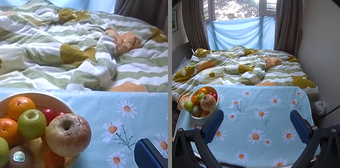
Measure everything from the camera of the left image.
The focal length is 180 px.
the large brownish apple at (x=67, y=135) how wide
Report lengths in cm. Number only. 7.1
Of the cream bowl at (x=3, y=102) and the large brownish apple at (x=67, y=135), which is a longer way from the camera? cream bowl
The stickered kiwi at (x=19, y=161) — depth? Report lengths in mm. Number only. 267
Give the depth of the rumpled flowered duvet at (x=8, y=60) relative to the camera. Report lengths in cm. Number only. 75.4
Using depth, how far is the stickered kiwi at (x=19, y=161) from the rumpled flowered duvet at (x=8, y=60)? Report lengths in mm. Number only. 563
